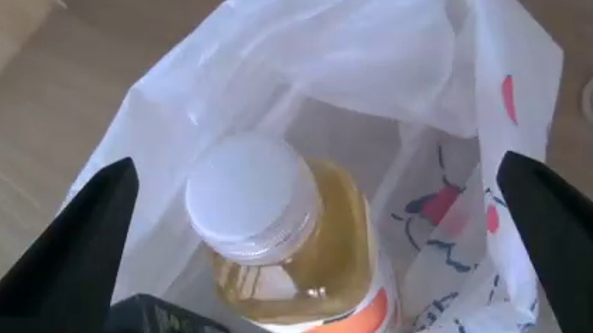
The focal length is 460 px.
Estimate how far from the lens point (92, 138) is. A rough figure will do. about 42 cm
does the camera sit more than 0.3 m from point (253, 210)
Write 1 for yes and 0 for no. 0
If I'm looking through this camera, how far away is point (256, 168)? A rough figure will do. about 16 cm
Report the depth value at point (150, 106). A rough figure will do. about 25 cm
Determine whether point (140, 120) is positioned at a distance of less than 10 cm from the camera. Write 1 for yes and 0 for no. 0
